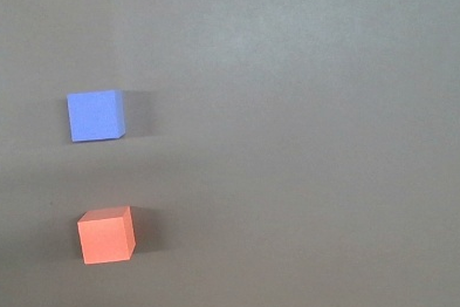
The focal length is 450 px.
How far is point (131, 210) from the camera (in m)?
0.659
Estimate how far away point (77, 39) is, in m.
0.613
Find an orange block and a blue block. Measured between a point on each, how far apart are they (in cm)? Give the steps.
Orange block: pixel (104, 229), depth: about 60.4 cm
Blue block: pixel (97, 114), depth: about 57.2 cm
Gap across the image: about 14.9 cm
Depth gap = 60.4 - 57.2 = 3.2 cm
Total distance = sqrt(gap across the image^2 + depth gap^2) = sqrt(14.9^2 + 3.2^2) = 15.2 cm
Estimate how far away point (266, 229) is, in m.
0.662
